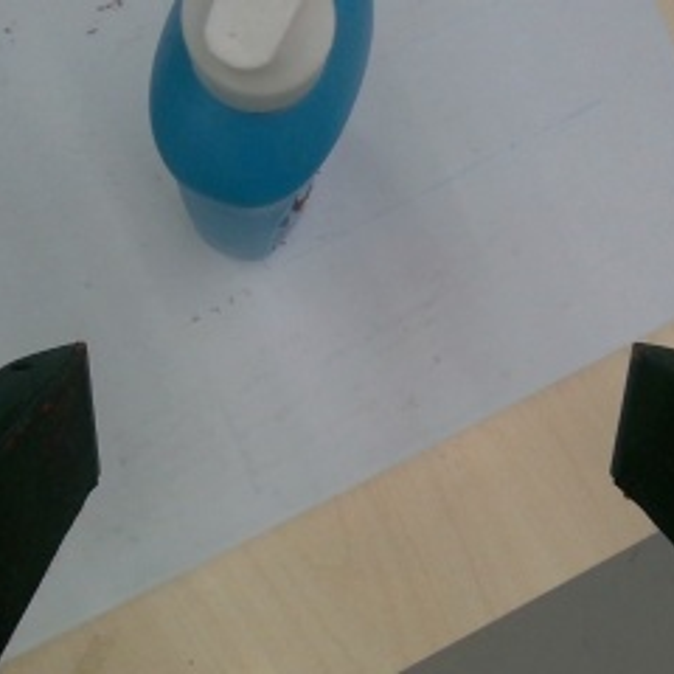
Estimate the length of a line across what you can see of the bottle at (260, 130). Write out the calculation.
Physical size: about 4.9 cm
Edge pixels: (153, 130), (341, 130)
Size in the image = 341 - 153 = 188 px
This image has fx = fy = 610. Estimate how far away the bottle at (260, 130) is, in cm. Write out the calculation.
Depth = focal length * physical size / size in the image = 610 * 4.9 / 188 = 15.9 cm
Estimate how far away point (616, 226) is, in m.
0.332
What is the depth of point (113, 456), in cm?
31.7
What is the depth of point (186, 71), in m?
0.143
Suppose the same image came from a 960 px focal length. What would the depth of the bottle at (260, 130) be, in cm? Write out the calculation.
Depth = focal length * physical size / size in the image = 960 * 4.9 / 188 = 25.0 cm
